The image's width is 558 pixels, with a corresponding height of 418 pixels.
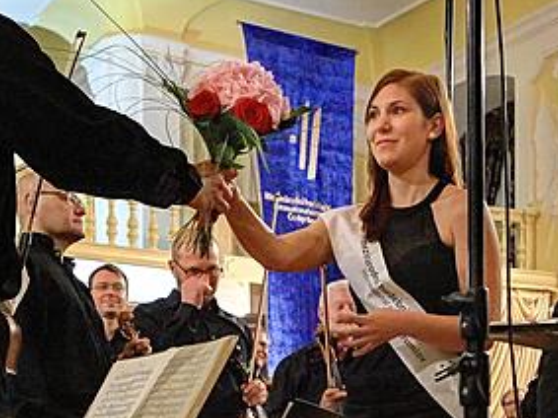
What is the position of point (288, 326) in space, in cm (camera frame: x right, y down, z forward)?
(7, 87, 1043)

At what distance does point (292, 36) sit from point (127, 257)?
2.27 metres

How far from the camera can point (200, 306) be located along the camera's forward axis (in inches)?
196

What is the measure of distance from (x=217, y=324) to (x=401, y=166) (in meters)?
2.19

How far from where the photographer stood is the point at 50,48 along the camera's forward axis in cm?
1215

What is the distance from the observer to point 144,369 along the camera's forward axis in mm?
3119

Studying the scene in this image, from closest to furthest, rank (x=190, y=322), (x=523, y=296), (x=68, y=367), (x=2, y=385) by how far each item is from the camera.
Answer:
(x=2, y=385)
(x=68, y=367)
(x=190, y=322)
(x=523, y=296)

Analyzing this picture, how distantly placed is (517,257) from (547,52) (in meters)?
1.59

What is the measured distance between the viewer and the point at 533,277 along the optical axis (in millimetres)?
10624

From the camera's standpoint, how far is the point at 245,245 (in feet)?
9.45

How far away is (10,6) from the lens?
1219 centimetres

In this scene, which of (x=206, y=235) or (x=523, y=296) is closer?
(x=206, y=235)

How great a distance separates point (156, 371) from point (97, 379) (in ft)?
3.37

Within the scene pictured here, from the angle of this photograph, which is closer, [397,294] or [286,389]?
[397,294]

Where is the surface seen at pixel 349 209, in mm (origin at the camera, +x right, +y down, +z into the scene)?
(150, 2, 2991)

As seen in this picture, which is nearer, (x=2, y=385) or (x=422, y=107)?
(x=2, y=385)

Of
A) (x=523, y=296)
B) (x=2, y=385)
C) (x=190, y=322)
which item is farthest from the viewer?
(x=523, y=296)

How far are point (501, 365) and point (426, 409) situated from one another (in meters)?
8.27

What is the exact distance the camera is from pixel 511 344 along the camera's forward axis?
246 centimetres

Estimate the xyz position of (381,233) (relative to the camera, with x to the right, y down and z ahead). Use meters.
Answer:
(0.21, 0.05, 2.92)

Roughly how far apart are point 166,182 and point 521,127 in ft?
30.3

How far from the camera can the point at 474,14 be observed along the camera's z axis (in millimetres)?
2267

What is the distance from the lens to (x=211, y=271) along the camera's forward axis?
5.00m
